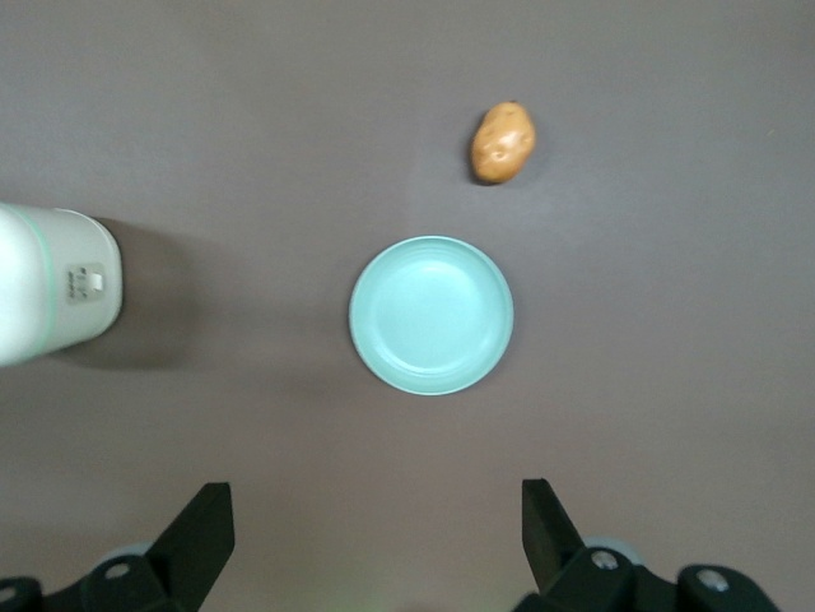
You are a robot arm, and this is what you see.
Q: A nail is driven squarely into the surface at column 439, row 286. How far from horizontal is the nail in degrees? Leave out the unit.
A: 89
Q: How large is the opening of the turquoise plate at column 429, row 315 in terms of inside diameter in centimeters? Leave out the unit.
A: 18.5
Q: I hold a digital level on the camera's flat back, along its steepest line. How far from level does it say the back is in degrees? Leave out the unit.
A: 8
